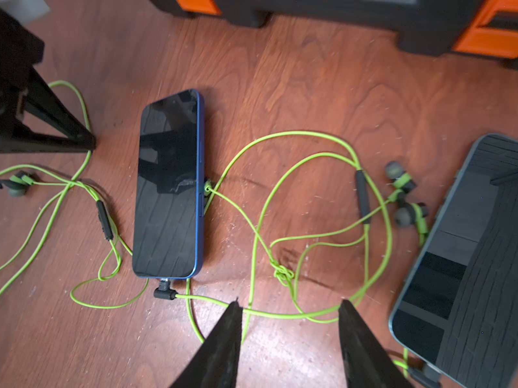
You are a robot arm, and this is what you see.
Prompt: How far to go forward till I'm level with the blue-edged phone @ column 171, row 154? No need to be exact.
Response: Approx. 4 inches.

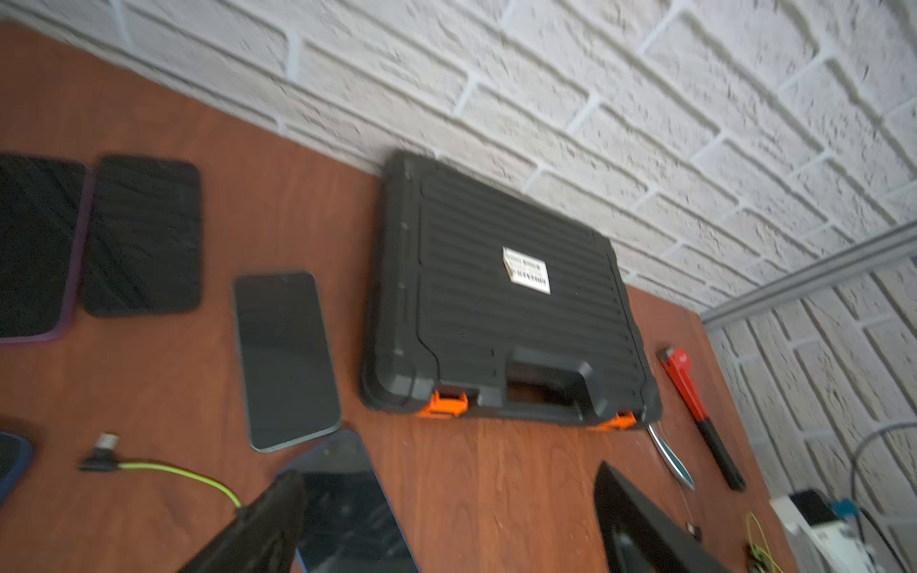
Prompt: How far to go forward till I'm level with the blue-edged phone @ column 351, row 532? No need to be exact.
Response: Approx. 3 inches.

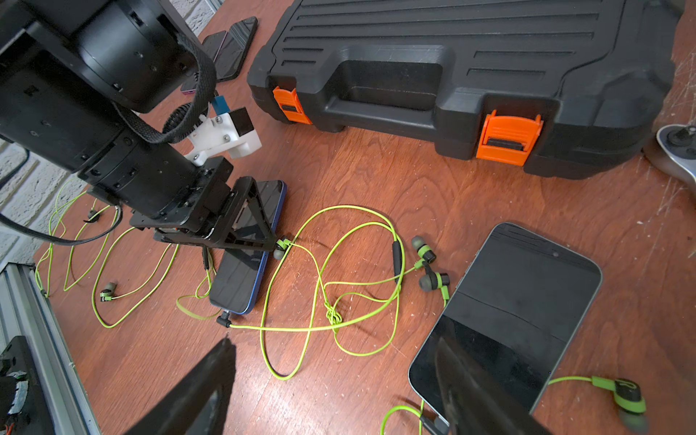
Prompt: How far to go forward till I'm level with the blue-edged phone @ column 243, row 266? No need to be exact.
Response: Approx. 6 inches.

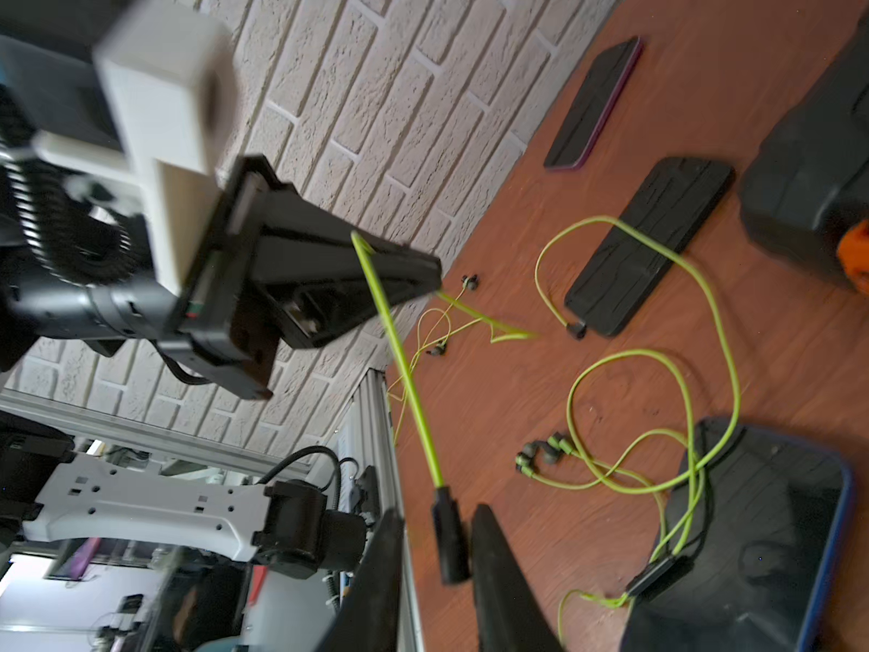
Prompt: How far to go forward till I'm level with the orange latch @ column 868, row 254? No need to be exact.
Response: Approx. 3 inches.

